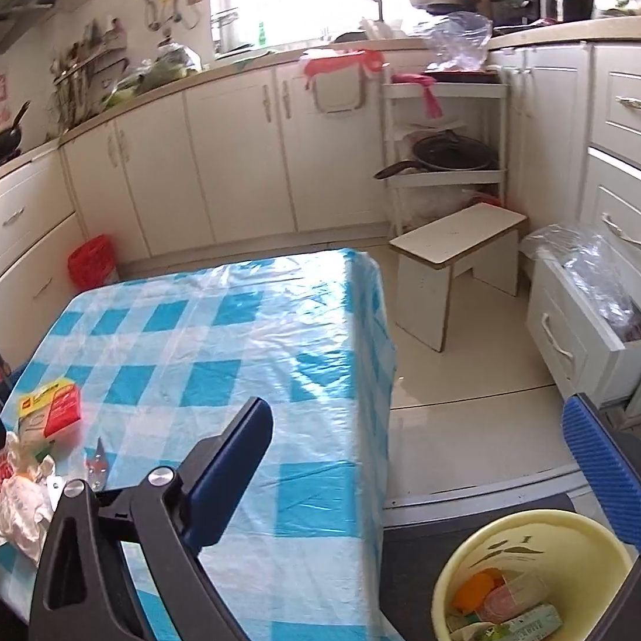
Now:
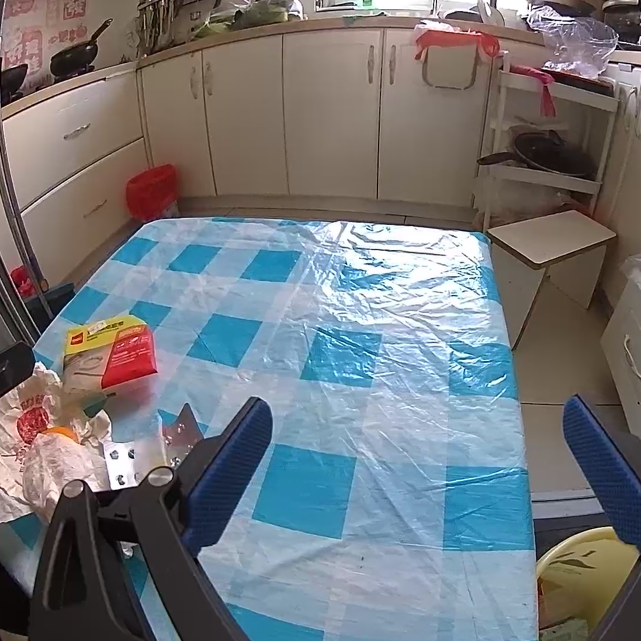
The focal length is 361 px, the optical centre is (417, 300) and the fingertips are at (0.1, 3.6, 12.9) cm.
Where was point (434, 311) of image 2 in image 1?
[287, 330]
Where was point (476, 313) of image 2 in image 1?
[324, 325]
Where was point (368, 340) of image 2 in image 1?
[231, 366]
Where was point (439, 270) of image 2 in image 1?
[298, 292]
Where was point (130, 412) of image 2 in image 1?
[67, 453]
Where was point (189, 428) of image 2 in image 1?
[102, 457]
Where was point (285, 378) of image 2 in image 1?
[168, 408]
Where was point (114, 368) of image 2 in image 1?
[52, 421]
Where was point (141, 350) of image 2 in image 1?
[70, 403]
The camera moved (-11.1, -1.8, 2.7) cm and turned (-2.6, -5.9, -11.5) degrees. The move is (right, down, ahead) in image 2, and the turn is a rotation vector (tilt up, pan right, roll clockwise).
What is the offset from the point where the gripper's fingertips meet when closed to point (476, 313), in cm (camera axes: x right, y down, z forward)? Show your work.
In image 1: (324, 325)
Lens distortion: small
With the camera's turn undone = (324, 325) rotated by (2.6, 5.9, 11.5) degrees = (361, 293)
Shift in x = 361 - 476 = -115 px
Pixels from centre = 361 - 417 = -56 px
Depth = (focal length × move right - pixels from centre × move ahead) / shift = (361 × (-11.1) - (-56) × 2.7) / (-115) = (-4007.1 - (-151.2)) / (-115) = -3855.9 / (-115) = 33.5 cm
Right of the camera = (x - centre x) × depth / focal length = (476 - 417) × 33.5 / 361 = 5.5 cm
Down from the camera = (y - centre y) × depth / focal length = (313 - 300) × 33.5 / 361 = 1.2 cm
From the fingertips = (right, down, depth) - fingertips = (5.5, 1.2, 33.5) - (0.1, 3.6, 12.9) = (5.4, -2.4, 20.6) cm
Between the fingers? no
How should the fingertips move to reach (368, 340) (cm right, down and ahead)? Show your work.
In image 1: (231, 366)
Lens distortion: too large to triangulate
Estimated depth ≈ 29.4 cm
Right of the camera = (x - centre x) × depth / focal length = (368 - 417) × 29.4 / 361 = -4.0 cm
Down from the camera = (y - centre y) × depth / focal length = (340 - 300) × 29.4 / 361 = 3.3 cm
From the fingertips = (right, down, depth) - fingertips = (-4.0, 3.3, 29.4) - (0.1, 3.6, 12.9) = (-4.1, -0.3, 16.5) cm
Between the fingers? no
